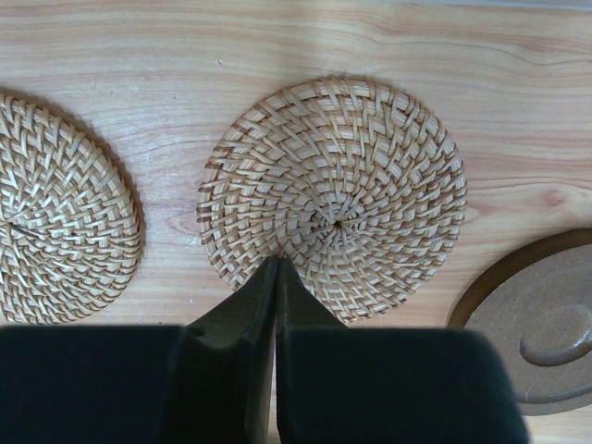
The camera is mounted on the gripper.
Checking: how far is the point at 241,416 from the point at 196,250 in mm? Number only. 99
Checking: how far is the point at 129,105 from the point at 473,255 in mm? Number only. 153
Checking: how far is the point at 398,186 from the point at 570,99 in mm? Number only. 69
Is the point at 570,99 farther from the camera than the point at 473,255, or is it the other way around? point at 473,255
Tell me the distance from the viewpoint to the point at 129,105. Give it in mm. Number only. 126
Need to know if the point at 398,186 is further from the camera than the point at 241,416. Answer yes or no. yes
